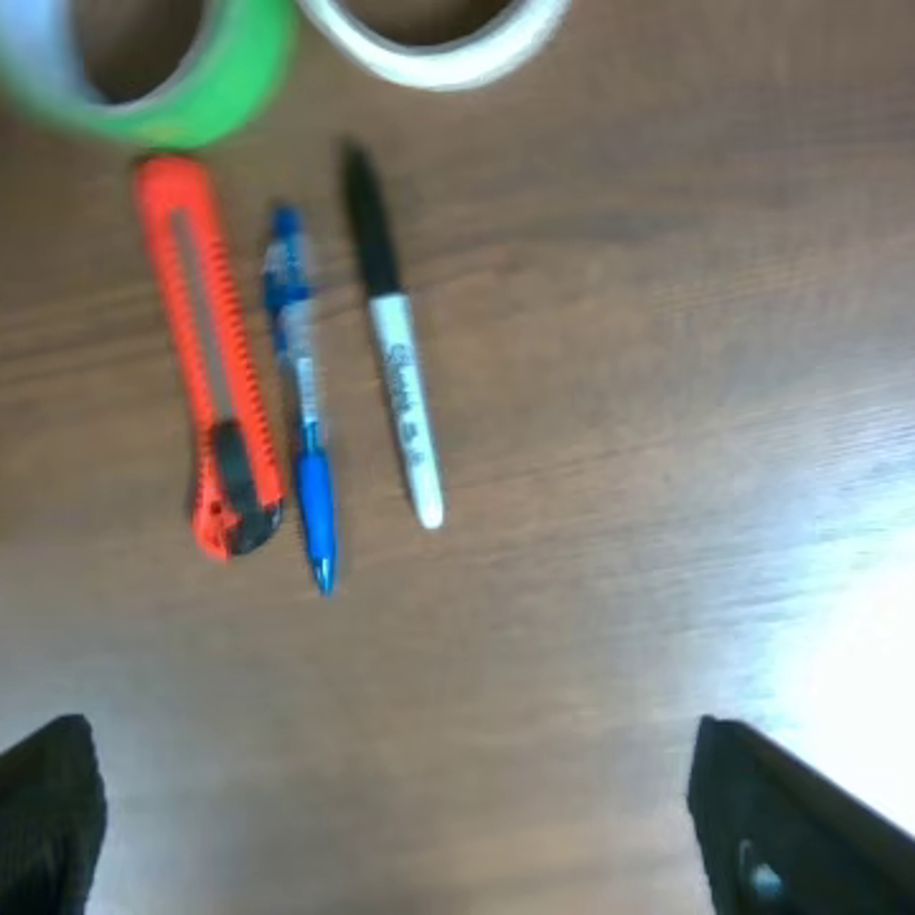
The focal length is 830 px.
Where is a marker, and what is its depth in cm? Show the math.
Pixel: (367, 207)
Edges: (354, 145), (437, 527)
Size in pixels = √((437 − 354)² + (527 − 145)²) = 391 px
Real size ≈ 14.2 cm
Distance from the camera = focal length × real size ÷ size in pixels = 830 × 14.2 ÷ 391 = 30.1 cm
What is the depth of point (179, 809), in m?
0.362
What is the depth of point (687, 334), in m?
0.293
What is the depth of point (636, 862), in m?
0.343
